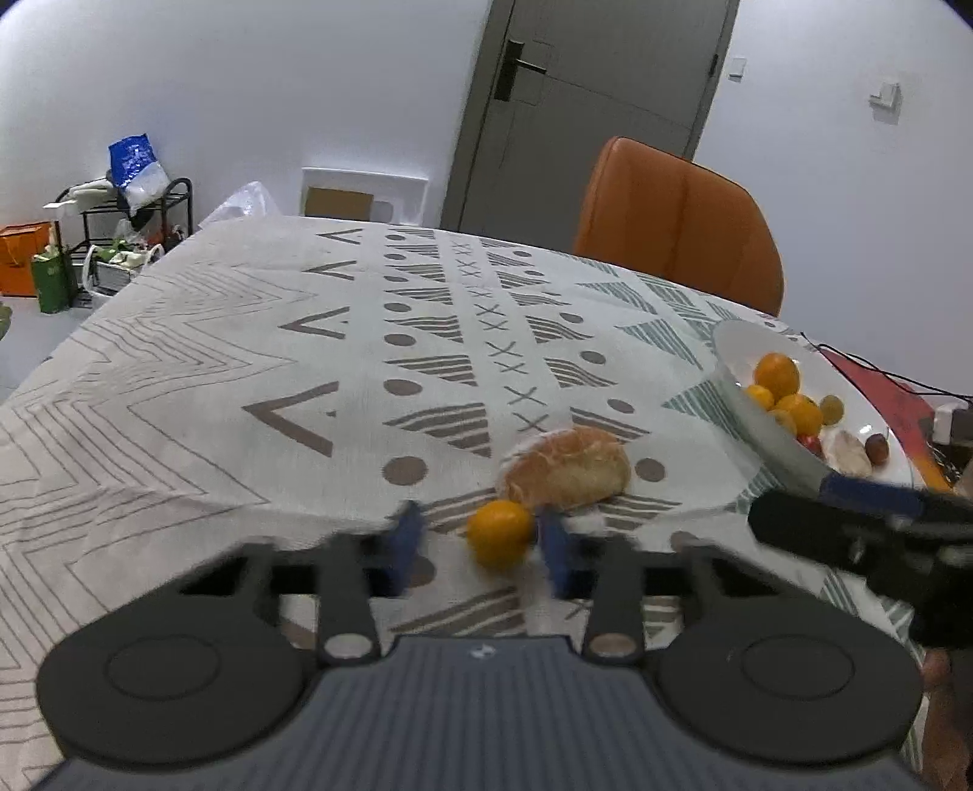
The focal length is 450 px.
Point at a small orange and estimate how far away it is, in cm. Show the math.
Location: (502, 528)
Endpoints: (500, 500), (500, 570)
Apparent size = 570 - 500 = 70 px
True size ~ 2.5 cm
Depth = focal length * true size / apparent size = 450 * 2.5 / 70 = 16.1 cm
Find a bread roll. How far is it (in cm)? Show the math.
Location: (572, 468)
Endpoints: (554, 431), (570, 508)
Apparent size = sqrt((570 - 554)**2 + (508 - 431)**2) = 79 px
True size ~ 3.4 cm
Depth = focal length * true size / apparent size = 450 * 3.4 / 79 = 19.4 cm
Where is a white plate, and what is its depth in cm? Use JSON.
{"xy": [741, 341], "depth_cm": 32.6}
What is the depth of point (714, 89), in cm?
123.4
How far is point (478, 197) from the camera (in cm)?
151.1
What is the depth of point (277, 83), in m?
1.146
